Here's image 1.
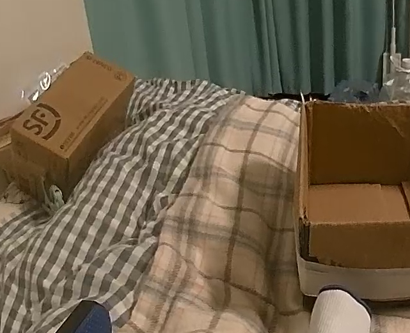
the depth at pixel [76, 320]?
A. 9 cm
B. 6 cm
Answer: A. 9 cm
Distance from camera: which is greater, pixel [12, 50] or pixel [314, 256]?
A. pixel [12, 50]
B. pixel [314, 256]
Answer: A. pixel [12, 50]
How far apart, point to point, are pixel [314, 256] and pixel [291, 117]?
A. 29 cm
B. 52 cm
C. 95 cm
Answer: A. 29 cm
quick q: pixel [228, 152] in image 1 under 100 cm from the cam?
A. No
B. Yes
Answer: B. Yes
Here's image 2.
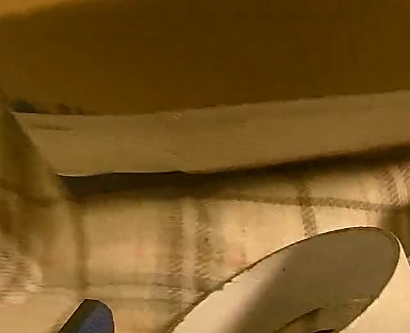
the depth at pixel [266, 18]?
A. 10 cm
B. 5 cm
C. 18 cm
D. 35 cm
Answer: A. 10 cm
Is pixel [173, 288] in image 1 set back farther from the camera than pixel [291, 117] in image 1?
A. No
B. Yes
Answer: A. No
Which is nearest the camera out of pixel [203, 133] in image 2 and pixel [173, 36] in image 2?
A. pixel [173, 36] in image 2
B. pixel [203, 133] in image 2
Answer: A. pixel [173, 36] in image 2
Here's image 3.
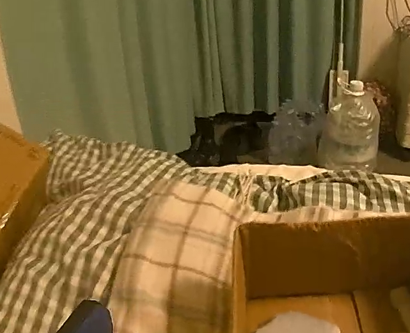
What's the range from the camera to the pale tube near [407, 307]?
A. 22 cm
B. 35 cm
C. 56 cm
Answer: B. 35 cm
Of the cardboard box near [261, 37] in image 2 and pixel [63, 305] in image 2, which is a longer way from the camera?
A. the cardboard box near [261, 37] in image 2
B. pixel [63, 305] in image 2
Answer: B. pixel [63, 305] in image 2
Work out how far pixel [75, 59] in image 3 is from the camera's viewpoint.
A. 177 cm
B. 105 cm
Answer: B. 105 cm
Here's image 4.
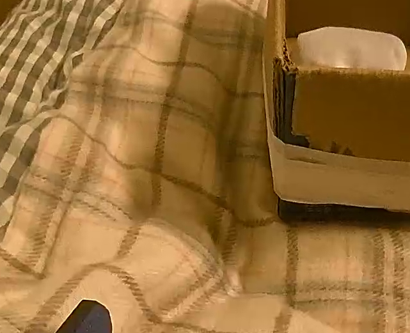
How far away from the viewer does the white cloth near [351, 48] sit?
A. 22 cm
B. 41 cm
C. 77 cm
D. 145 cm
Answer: A. 22 cm
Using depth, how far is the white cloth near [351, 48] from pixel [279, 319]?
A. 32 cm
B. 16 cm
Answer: B. 16 cm
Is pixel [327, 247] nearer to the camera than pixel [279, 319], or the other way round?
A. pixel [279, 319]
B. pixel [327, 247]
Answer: A. pixel [279, 319]
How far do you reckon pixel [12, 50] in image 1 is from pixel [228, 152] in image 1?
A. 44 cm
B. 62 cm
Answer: A. 44 cm
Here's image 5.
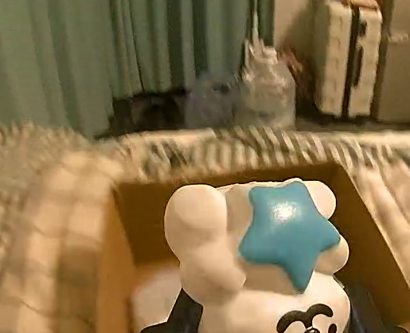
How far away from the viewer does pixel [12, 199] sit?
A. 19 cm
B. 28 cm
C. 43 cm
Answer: C. 43 cm
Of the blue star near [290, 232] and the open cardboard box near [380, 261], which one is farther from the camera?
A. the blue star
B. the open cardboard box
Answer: B. the open cardboard box
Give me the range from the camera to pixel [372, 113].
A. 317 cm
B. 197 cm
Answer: B. 197 cm
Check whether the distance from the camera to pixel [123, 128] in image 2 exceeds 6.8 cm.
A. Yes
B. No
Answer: A. Yes
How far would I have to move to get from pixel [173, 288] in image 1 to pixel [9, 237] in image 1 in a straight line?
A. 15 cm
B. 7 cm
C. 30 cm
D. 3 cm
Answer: C. 30 cm
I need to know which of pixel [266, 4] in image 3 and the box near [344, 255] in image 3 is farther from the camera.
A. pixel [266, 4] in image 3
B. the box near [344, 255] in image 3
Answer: A. pixel [266, 4] in image 3
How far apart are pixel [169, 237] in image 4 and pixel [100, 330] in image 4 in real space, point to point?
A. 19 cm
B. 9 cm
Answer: B. 9 cm
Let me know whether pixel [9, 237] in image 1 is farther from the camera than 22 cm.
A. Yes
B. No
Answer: A. Yes
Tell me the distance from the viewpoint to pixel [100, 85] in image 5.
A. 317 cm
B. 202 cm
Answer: B. 202 cm
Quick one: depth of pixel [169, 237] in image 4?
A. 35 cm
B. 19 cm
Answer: B. 19 cm
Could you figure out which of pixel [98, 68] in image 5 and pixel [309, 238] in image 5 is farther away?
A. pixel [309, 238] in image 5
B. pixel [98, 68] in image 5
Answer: B. pixel [98, 68] in image 5
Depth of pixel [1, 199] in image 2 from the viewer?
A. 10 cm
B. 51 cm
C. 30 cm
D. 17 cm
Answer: D. 17 cm
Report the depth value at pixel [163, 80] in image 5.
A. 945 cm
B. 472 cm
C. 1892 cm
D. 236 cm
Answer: D. 236 cm
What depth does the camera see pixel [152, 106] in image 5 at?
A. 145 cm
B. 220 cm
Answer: B. 220 cm
